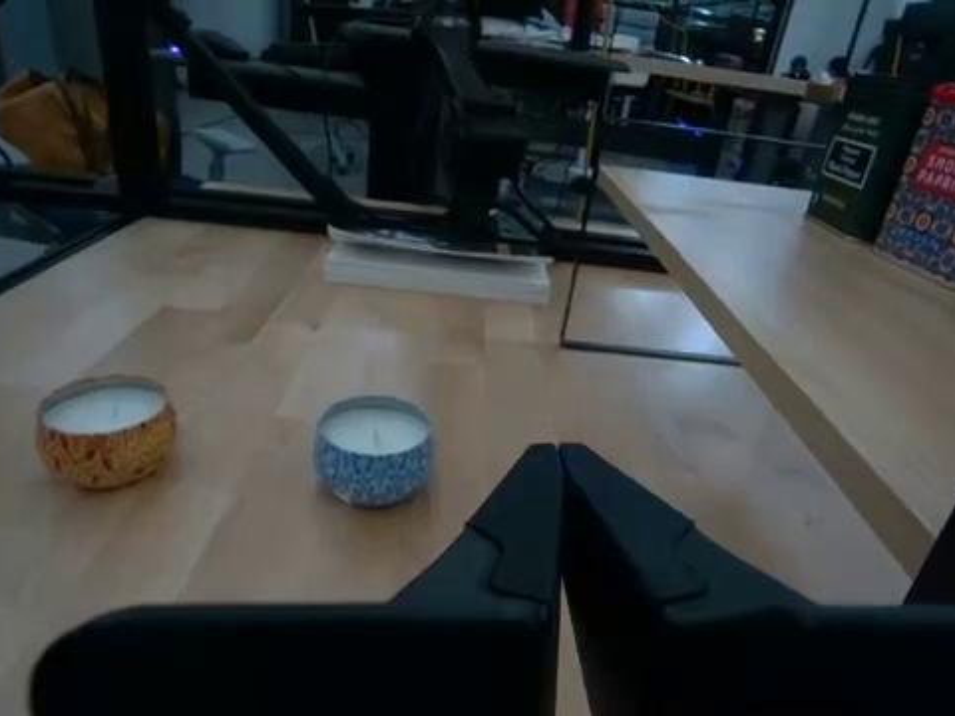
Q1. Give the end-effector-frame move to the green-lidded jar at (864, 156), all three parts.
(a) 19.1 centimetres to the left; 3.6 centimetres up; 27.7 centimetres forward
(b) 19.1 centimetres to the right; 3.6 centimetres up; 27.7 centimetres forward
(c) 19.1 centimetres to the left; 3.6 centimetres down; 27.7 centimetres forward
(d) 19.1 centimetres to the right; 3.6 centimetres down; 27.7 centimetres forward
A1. b

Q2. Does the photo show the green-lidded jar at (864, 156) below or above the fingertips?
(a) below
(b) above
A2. b

